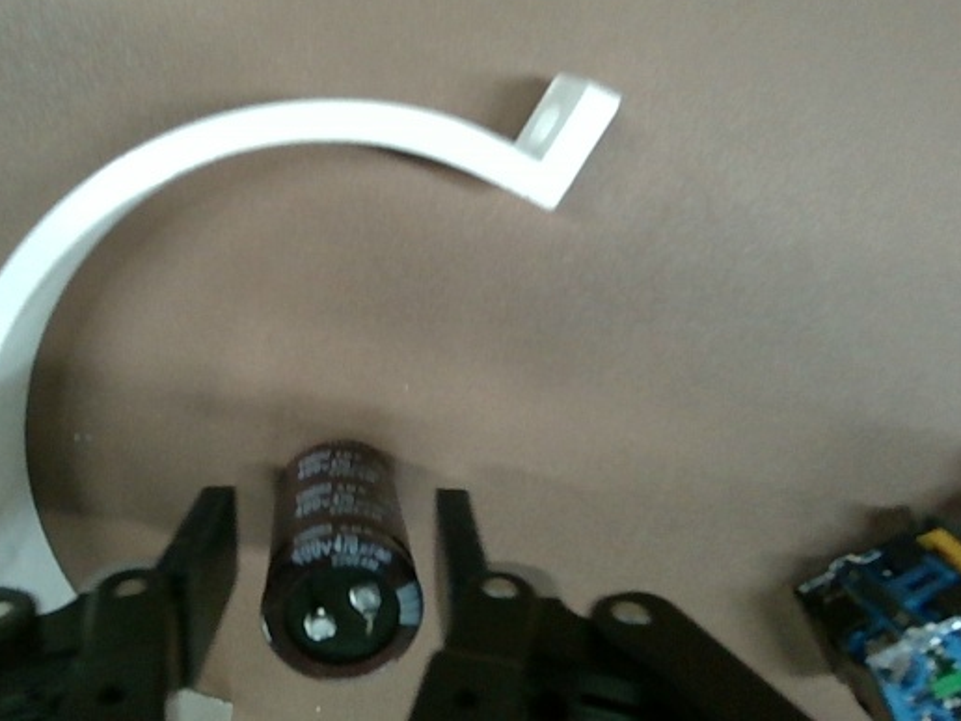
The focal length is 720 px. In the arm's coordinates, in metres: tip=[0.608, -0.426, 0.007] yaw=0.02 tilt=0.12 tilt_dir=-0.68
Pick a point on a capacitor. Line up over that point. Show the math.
Capacitor: at (345, 554)
Where the gripper would land: (332, 554)
Error right in the image ≈ 0.001 m
Error up in the image ≈ 0.020 m
Image right, in the arm's axes = (cos(yaw), sin(yaw)) = (cos(0.02), sin(0.02)) = (1.000, 0.020)
Image up, in the arm's axes = (-sin(yaw), cos(yaw)) = (-0.020, 1.000)
Move = error right × image right + error up × image up = 0.001 × (1.000, 0.020) + 0.020 × (-0.020, 1.000) = (0.001, 0.020) m
New position = tip + move = (0.608, -0.426) + (0.001, 0.020) = (0.609, -0.406) m
Length of the move = √(0.001² + 0.020²) = 0.02002 m
Lined up to begin with (within 0.02 m)? 0.02002 ≥ 0.02, so no
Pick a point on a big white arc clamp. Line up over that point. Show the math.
Big white arc clamp: at (56, 256)
Where the gripper would land: (332, 554)
Error right in the image ≈ -0.050 m
Error up in the image ≈ 0.072 m
Image right, in the arm's axes = (cos(yaw), sin(yaw)) = (cos(0.02), sin(0.02)) = (1.000, 0.020)
Image up, in the arm's axes = (-sin(yaw), cos(yaw)) = (-0.020, 1.000)
Move = error right × image right + error up × image up = -0.050 × (1.000, 0.020) + 0.072 × (-0.020, 1.000) = (-0.051, 0.071) m
New position = tip + move = (0.608, -0.426) + (-0.051, 0.071) = (0.557, -0.355) m
Length of the move = √((-0.051)² + 0.071²) = 0.087 m
Lined up to begin with (within 0.02 m)? 0.087 ≥ 0.02, so no
